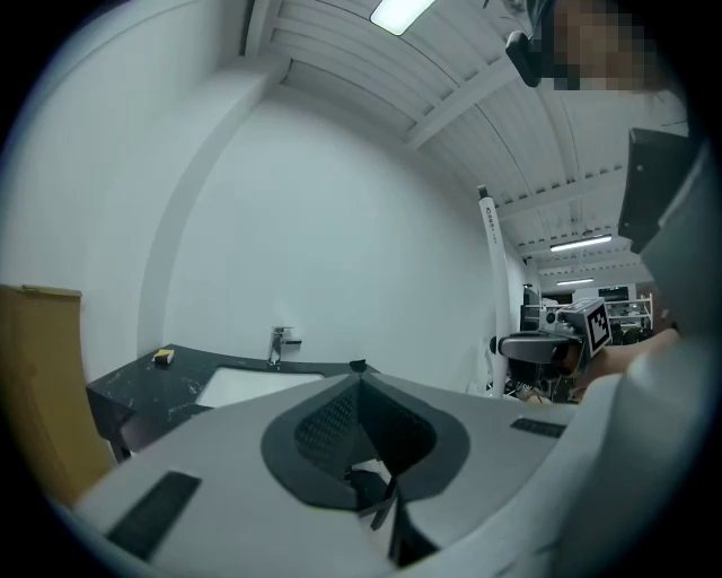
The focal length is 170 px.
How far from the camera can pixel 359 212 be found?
1113mm

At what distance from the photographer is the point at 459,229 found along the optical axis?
178.6 centimetres

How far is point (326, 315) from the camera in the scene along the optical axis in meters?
0.953

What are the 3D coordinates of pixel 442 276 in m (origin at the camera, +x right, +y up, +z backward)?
(0.760, 0.122, -1.519)

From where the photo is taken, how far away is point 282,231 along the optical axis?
0.861m

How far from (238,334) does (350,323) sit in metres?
0.619

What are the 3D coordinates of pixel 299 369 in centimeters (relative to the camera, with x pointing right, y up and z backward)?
(-31.5, -40.6, -77.8)

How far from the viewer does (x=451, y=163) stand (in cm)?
182.3

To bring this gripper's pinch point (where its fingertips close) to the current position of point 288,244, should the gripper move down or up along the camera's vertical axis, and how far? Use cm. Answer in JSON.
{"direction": "up", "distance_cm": 29.7}

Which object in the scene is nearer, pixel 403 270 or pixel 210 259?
pixel 210 259

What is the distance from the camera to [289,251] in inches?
34.45

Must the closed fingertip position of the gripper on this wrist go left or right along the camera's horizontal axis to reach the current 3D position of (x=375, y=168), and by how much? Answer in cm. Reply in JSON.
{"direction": "right", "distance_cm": 9.6}

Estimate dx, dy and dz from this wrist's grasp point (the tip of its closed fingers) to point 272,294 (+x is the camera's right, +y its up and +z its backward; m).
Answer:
(-0.472, 0.027, -0.708)

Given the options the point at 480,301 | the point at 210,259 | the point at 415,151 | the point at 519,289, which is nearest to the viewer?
the point at 210,259

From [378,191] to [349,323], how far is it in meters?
1.012

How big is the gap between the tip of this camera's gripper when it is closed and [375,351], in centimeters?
105.5

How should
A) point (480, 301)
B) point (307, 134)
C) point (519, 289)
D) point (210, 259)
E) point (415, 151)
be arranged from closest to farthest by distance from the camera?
point (210, 259), point (307, 134), point (415, 151), point (480, 301), point (519, 289)

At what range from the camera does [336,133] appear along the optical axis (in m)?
1.074

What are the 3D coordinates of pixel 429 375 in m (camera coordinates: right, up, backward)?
(0.586, -0.760, -1.345)

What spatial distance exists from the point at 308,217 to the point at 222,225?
474mm

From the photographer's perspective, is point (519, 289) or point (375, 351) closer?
point (375, 351)

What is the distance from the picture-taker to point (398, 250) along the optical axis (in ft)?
4.142

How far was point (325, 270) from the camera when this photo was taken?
0.971 m

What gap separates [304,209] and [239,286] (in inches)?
22.06

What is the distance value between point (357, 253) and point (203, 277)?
0.873 metres

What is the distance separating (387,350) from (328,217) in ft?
3.183

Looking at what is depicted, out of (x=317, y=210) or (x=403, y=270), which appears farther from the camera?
(x=403, y=270)
